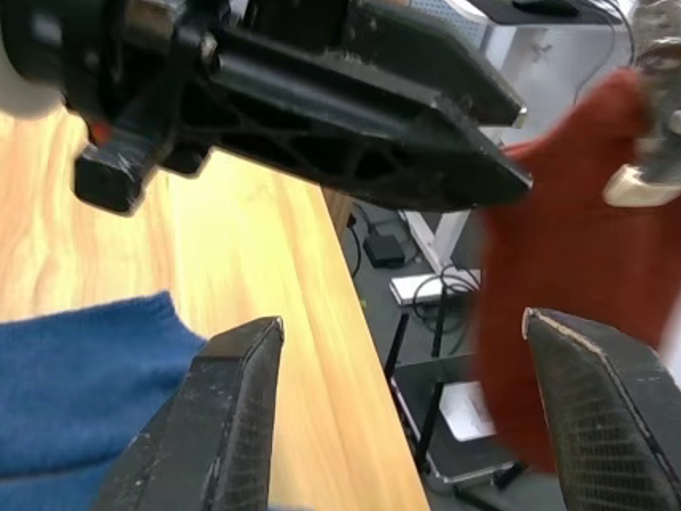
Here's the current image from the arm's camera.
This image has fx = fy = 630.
depth of the spot at [38, 167]: 44 cm
the spot at [234, 339] or the spot at [435, 94] farther away: the spot at [435, 94]
the spot at [642, 134] distance to camera: 18 cm
